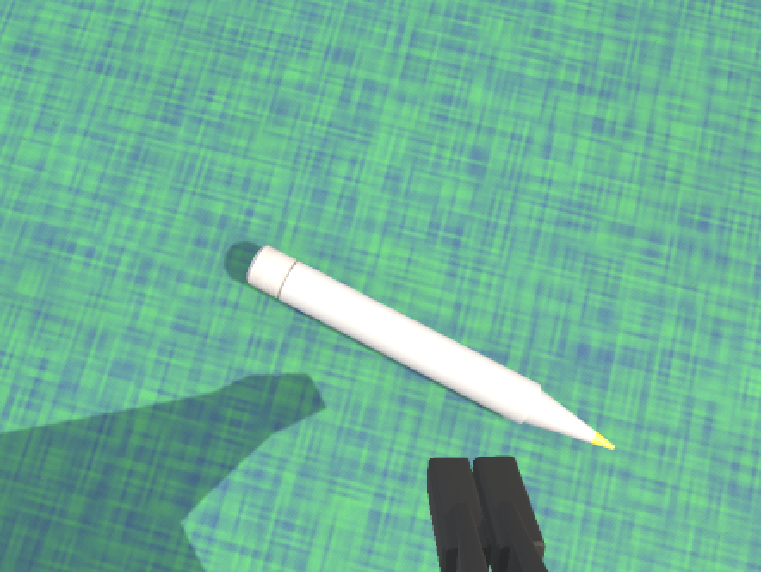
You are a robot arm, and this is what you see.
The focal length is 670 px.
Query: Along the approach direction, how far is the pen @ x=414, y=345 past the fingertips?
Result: 1.7in
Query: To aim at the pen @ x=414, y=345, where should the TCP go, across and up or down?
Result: 0.2in left / 0.0in up
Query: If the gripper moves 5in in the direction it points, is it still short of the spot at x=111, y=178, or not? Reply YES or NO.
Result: NO
